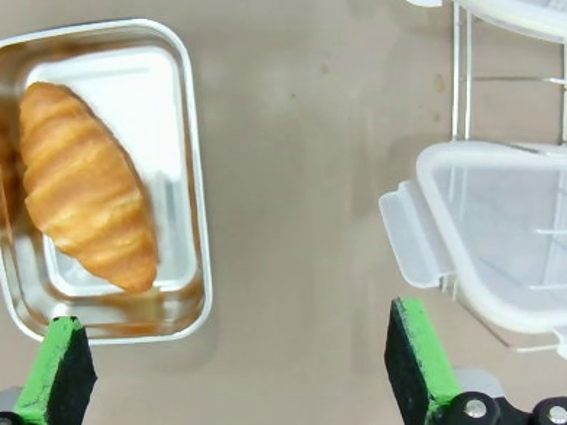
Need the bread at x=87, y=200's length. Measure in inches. 5.6 inches
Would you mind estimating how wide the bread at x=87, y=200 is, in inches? 2.7 inches
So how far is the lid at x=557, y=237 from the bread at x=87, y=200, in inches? 10.4 inches
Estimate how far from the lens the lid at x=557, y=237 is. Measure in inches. 9.8 inches
